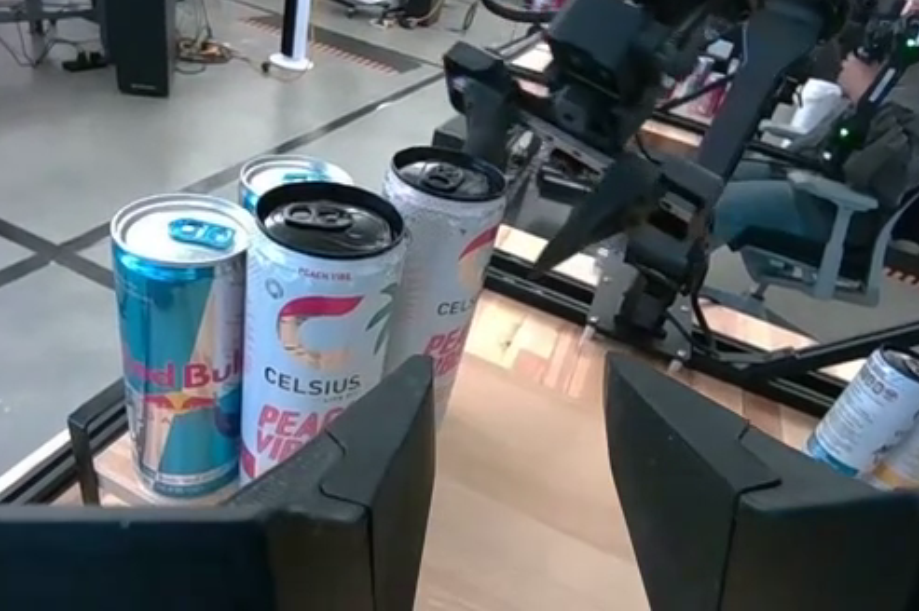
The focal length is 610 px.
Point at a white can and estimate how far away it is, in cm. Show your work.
Pixel: (329, 244)
Edges: (245, 329), (389, 338)
Apparent span = √((389 - 245)² + (338 - 329)²) = 144 px
Real span ≈ 5.2 cm
Distance from the camera = focal length × real span / apparent span = 610 × 5.2 / 144 = 22.0 cm
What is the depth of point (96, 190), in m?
2.417
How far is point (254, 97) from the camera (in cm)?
363.2
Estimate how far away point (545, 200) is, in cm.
290.3
